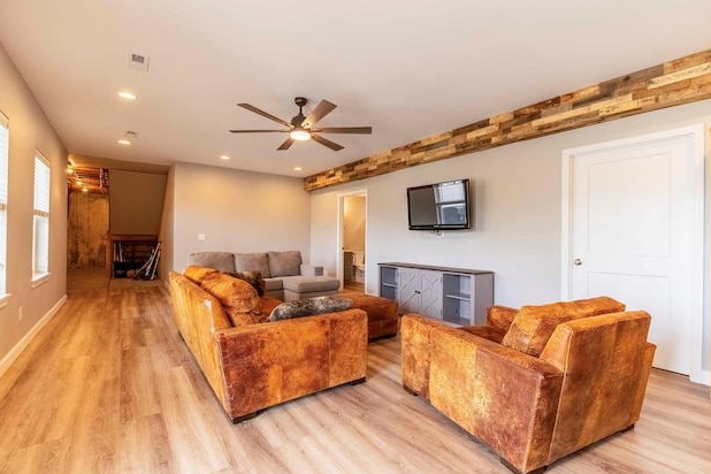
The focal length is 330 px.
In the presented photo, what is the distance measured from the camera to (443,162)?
4.74 meters

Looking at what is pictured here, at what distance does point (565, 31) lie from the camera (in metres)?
2.28

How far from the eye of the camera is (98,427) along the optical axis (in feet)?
6.41

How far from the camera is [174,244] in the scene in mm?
6193

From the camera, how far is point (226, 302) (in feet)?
7.61

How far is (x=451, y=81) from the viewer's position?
298cm

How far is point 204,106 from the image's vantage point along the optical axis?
3556mm

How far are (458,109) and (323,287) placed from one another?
10.4ft

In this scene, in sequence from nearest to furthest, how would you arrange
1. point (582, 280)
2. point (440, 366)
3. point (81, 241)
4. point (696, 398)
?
point (440, 366)
point (696, 398)
point (582, 280)
point (81, 241)

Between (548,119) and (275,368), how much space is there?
349cm

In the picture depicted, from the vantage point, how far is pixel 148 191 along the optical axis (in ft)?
26.3

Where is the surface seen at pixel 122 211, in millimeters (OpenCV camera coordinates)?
(-5888, -651, 8181)

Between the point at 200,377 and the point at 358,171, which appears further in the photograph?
the point at 358,171

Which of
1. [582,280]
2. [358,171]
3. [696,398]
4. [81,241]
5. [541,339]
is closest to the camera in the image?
[541,339]

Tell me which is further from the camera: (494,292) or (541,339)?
(494,292)

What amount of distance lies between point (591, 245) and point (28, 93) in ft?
19.0

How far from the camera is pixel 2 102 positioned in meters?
2.52

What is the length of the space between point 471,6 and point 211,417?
308cm

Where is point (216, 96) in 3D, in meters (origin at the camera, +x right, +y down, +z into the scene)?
(-1.40, -1.42, 3.29)

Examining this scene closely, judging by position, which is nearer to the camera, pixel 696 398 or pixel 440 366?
pixel 440 366

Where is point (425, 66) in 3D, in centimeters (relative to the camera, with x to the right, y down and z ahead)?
(58, -142, 272)

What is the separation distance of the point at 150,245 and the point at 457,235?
901 centimetres

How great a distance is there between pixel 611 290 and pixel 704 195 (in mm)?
1076
